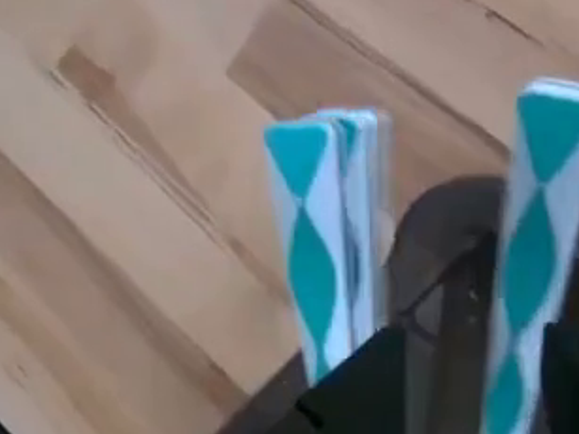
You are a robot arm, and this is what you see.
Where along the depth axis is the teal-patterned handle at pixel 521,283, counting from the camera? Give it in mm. Around 109 mm
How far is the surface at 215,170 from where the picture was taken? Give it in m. Around 0.242 m
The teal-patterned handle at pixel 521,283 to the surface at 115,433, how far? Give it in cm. Around 20.9 cm
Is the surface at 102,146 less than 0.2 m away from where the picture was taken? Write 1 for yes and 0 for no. 0
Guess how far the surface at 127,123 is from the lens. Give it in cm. Around 25.9 cm
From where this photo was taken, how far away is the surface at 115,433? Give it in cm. Around 26.6 cm
